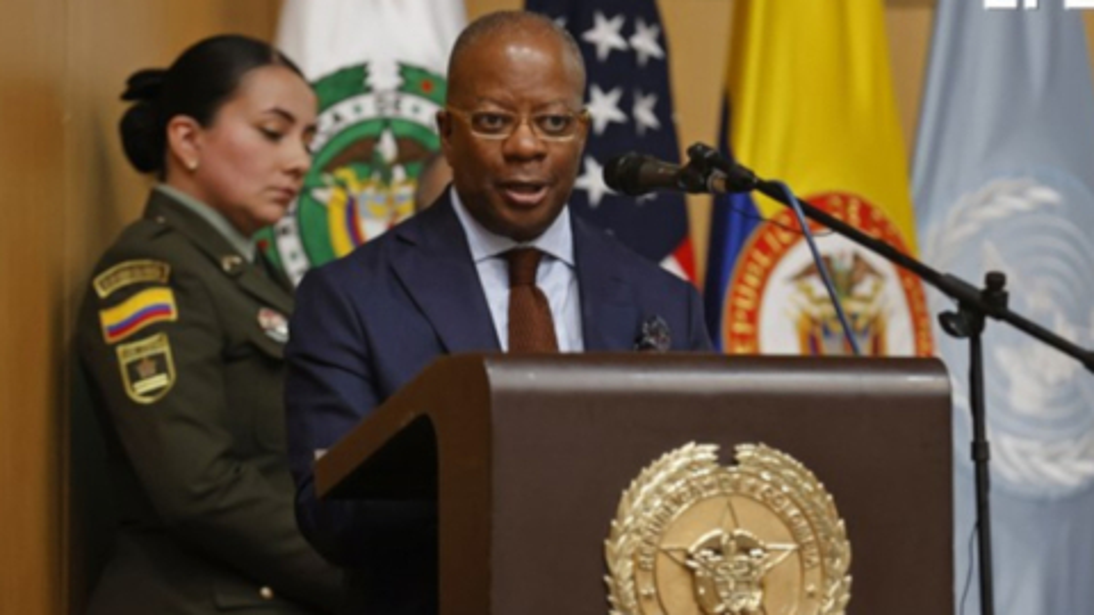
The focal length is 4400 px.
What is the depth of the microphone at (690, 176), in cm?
540.2
